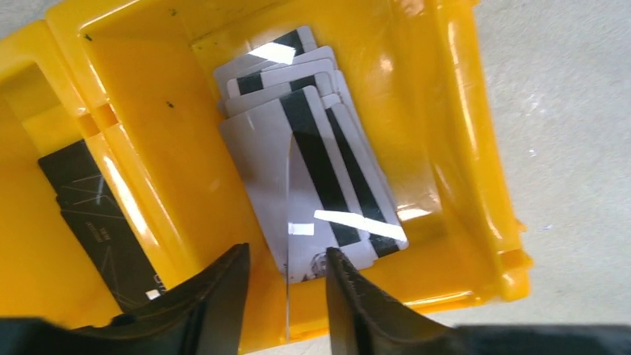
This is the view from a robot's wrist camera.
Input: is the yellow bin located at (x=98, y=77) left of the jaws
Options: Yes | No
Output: Yes
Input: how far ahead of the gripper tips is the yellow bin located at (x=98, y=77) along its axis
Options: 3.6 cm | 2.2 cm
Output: 2.2 cm
